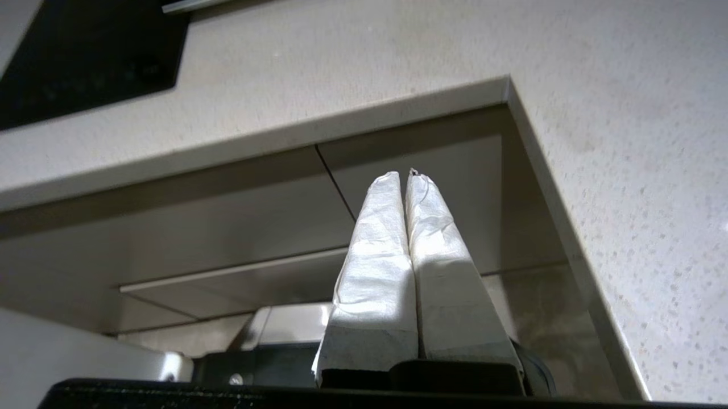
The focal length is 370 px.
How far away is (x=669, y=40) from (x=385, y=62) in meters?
0.264

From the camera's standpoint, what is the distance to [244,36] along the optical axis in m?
0.489

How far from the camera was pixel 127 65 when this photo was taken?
505mm

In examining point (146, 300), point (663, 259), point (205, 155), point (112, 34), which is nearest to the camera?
point (663, 259)

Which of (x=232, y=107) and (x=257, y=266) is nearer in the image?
(x=232, y=107)

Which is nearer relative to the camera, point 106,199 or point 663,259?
point 663,259

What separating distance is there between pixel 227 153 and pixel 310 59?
147 millimetres

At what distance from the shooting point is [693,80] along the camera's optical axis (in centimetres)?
30.6

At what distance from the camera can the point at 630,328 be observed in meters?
0.239

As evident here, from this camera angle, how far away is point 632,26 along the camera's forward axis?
34.5cm

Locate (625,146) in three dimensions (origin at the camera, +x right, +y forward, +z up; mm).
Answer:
(212, 293, 47)

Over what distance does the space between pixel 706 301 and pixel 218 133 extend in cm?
45.2

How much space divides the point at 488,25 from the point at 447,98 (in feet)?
0.319

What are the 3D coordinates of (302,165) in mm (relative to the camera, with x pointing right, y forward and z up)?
(-75, 446, 48)

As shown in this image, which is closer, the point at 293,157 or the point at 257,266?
the point at 293,157

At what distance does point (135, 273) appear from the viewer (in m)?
0.676

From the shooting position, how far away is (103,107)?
0.486 metres

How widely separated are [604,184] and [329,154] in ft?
0.897

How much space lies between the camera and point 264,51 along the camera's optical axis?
463mm

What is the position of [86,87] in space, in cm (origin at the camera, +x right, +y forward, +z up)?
(-38.6, 50.6, 16.4)

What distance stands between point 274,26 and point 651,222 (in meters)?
0.465

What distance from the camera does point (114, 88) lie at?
0.491 meters

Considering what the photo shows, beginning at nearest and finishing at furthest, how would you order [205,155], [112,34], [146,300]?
[205,155], [112,34], [146,300]
